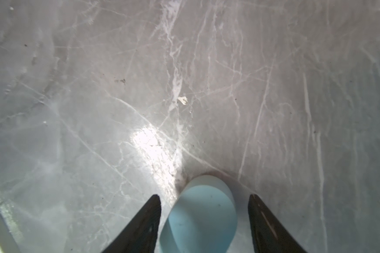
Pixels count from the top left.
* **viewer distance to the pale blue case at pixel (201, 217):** 9 cm
